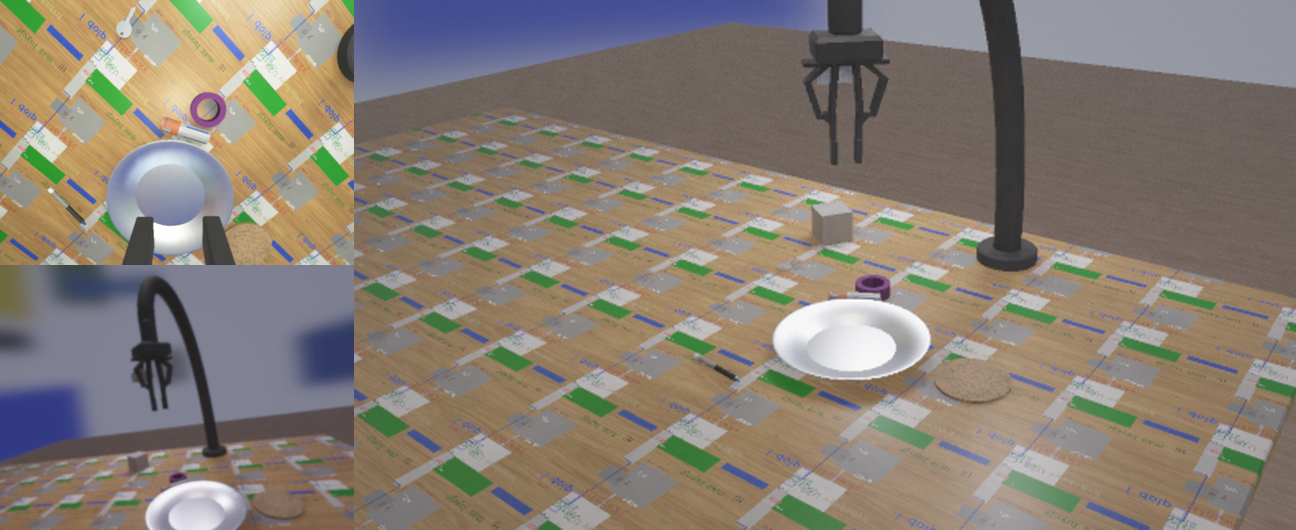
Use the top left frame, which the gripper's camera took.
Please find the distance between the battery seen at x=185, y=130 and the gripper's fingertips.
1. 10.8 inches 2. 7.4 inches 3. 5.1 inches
2. 7.4 inches
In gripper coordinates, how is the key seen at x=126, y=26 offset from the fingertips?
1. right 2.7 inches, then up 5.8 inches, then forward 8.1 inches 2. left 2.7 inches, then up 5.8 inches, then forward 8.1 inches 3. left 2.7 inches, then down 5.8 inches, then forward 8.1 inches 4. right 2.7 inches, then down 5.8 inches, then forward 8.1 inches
2. left 2.7 inches, then up 5.8 inches, then forward 8.1 inches
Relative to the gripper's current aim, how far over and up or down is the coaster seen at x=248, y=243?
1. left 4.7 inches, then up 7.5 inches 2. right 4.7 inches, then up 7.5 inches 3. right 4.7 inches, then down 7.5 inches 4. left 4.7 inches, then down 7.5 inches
3. right 4.7 inches, then down 7.5 inches
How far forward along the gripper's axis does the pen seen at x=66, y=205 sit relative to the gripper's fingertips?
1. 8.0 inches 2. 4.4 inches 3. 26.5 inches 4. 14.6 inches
1. 8.0 inches
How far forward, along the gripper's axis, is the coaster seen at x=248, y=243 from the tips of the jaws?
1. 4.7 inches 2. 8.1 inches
2. 8.1 inches
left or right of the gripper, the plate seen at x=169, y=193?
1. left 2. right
1. left
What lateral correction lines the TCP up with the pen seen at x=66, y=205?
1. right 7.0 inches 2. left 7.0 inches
2. left 7.0 inches
